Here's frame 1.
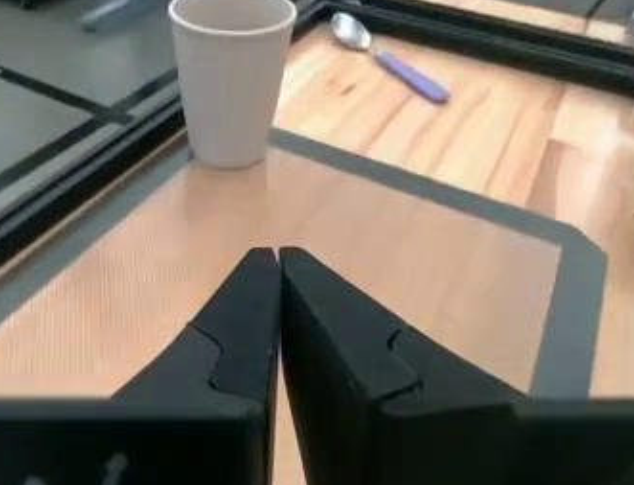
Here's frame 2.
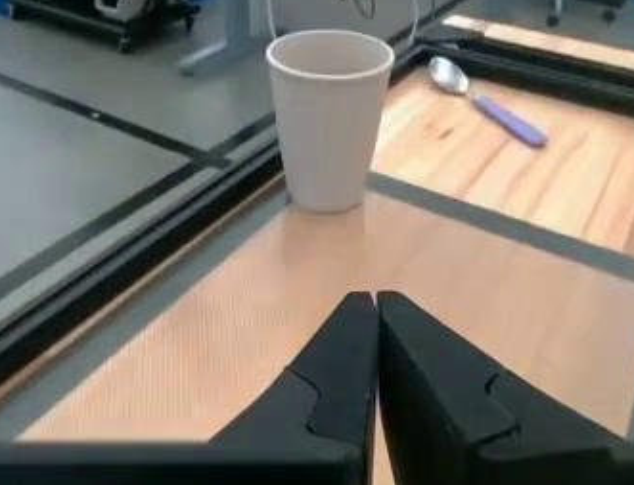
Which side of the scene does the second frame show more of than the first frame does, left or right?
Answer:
left
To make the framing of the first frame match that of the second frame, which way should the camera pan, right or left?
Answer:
left
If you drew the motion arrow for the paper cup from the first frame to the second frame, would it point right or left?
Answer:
right
